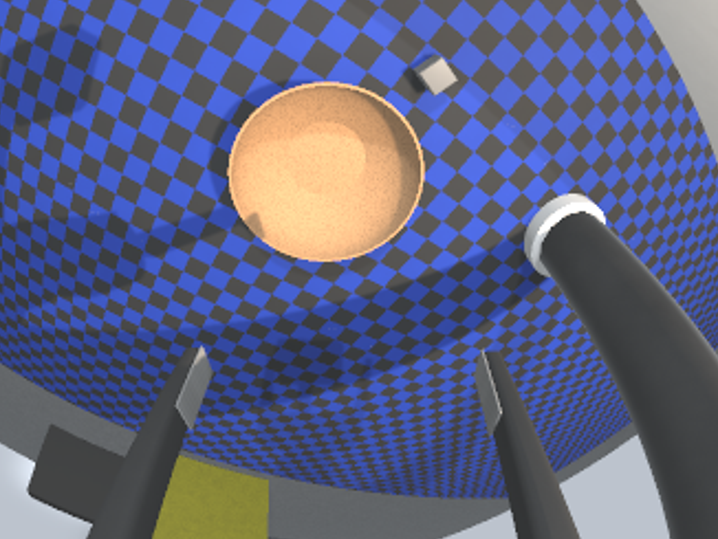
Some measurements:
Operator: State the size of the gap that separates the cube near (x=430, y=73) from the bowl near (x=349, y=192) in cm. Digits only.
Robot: 3.1
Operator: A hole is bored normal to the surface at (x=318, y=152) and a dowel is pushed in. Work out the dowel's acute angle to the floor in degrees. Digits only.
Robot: 90
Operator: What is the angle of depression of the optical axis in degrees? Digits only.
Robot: 52
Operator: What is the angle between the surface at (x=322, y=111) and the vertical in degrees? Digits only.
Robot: 55
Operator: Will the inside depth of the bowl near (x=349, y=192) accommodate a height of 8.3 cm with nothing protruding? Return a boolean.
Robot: false
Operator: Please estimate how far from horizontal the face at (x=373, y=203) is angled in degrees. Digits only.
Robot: 41
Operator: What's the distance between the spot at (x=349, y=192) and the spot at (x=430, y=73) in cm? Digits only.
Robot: 11.4
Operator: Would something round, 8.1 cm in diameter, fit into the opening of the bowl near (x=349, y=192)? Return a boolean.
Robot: true
